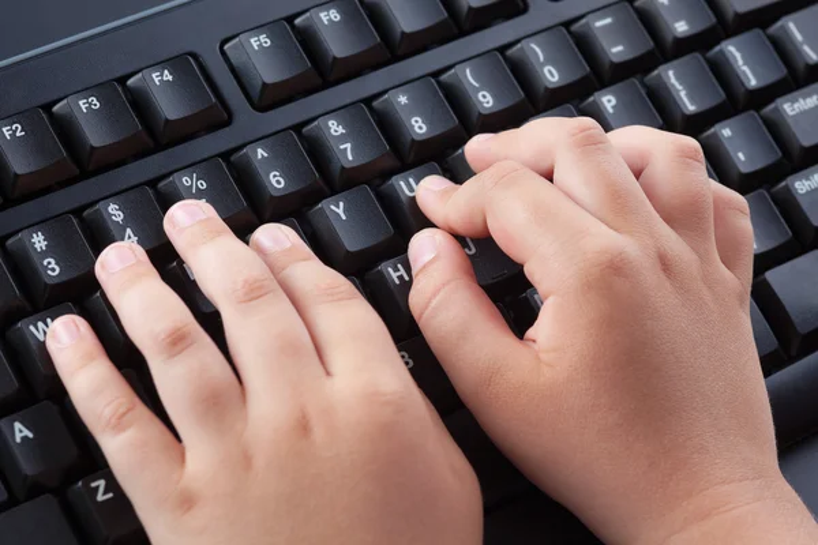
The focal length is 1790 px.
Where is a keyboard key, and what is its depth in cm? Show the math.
Pixel: (176, 100)
Edges: (137, 74), (218, 126)
Apparent span = √((218 - 137)² + (126 - 74)²) = 96 px
Actual span ≈ 2.3 cm
Depth = focal length · actual span / apparent span = 1790 · 2.3 / 96 = 42.9 cm
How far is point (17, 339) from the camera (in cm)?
40.8
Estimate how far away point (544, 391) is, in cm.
40.3
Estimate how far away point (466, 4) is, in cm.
44.5
